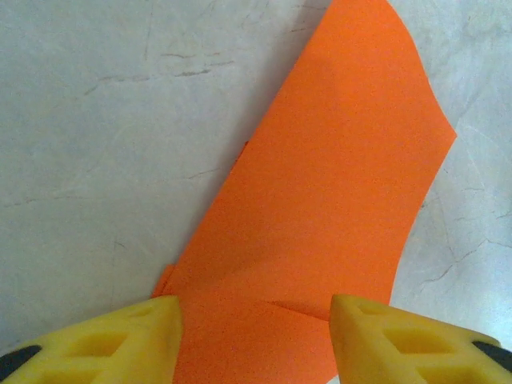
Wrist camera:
What is the Euclidean distance from the gripper fingertips to the orange paper near (308, 220)? A rough figure will do. Spell it out.
four centimetres
